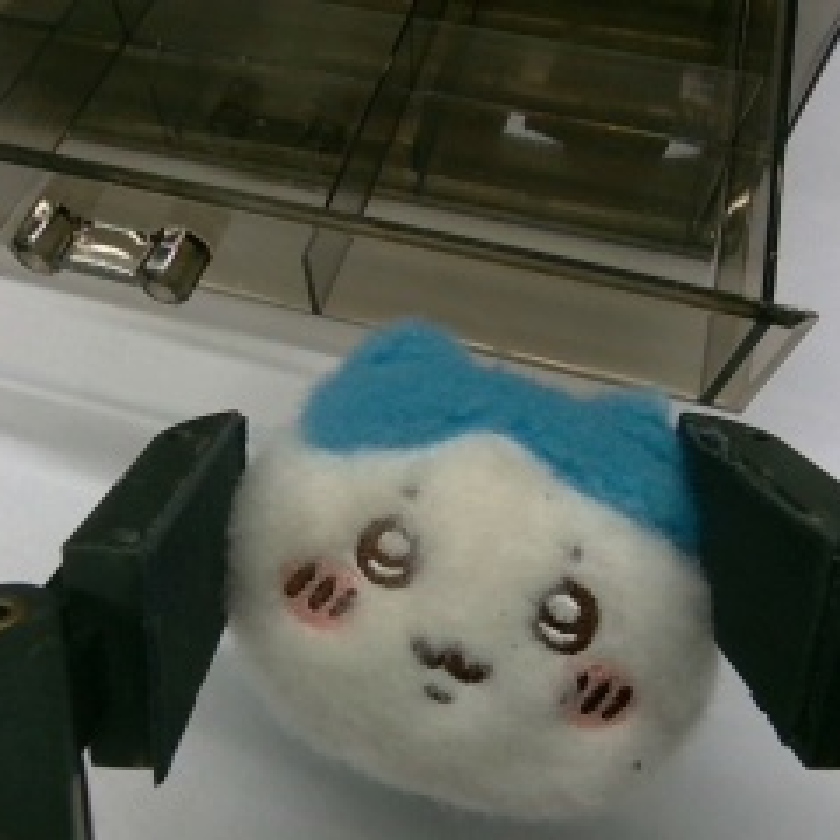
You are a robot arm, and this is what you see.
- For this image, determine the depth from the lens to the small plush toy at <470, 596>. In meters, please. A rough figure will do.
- around 0.07 m
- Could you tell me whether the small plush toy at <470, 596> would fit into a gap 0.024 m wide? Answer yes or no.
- no
